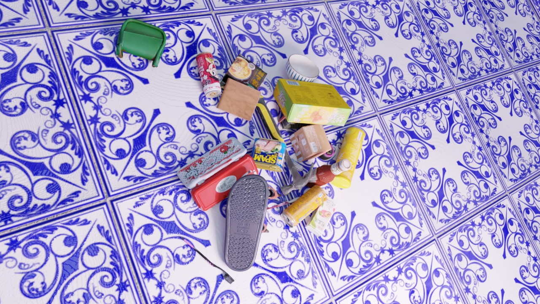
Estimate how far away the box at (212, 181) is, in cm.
108.9
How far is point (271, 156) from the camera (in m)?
1.139
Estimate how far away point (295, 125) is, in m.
1.253
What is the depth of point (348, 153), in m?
1.273
